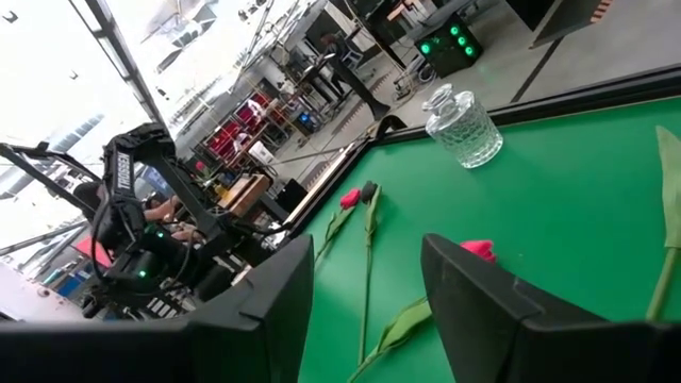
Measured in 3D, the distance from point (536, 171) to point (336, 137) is 475 centimeters.
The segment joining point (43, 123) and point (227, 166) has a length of 202 centimeters.
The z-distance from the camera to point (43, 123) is 376 centimeters.
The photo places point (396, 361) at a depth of 32 centimeters.
